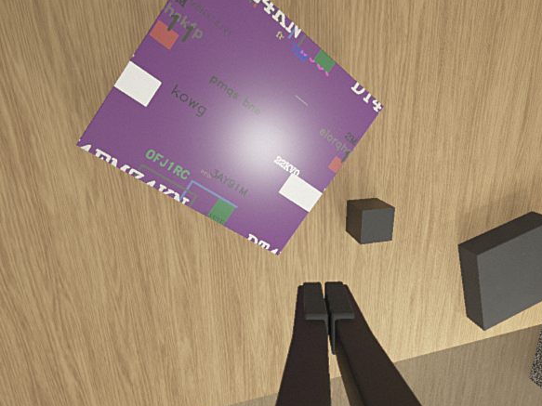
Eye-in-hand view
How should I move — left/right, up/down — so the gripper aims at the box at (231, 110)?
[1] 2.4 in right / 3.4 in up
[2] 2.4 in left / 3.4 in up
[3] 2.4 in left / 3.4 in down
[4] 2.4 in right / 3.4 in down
[2] 2.4 in left / 3.4 in up
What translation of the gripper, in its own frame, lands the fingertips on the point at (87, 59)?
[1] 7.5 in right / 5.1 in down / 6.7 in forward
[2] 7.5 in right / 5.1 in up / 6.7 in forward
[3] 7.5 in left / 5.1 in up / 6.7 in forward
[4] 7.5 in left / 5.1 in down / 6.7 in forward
[3] 7.5 in left / 5.1 in up / 6.7 in forward
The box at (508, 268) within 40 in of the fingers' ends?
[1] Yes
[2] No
[1] Yes
